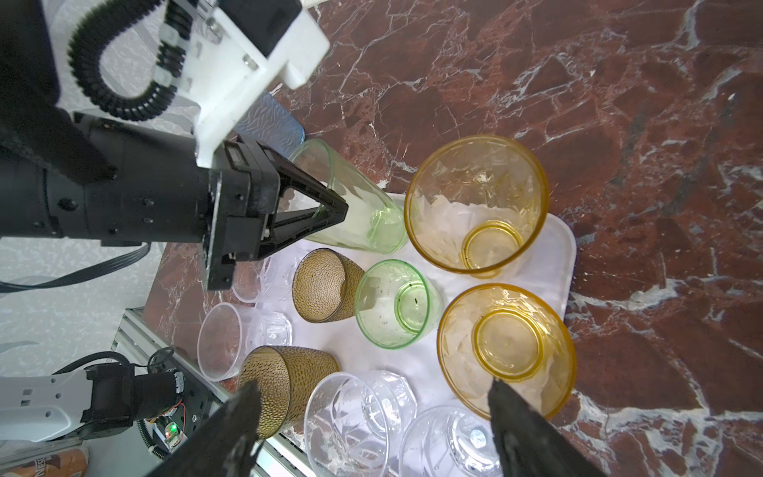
The short green tumbler @ (398, 302) is positioned to the gripper's right.
The tray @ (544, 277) appears at a camera distance of 252 mm.
The side offset from the fingertips to the tray works out to 160 mm to the right.
The short green tumbler @ (398, 302) lies ahead of the gripper tips, along the gripper axis, by 187 mm.
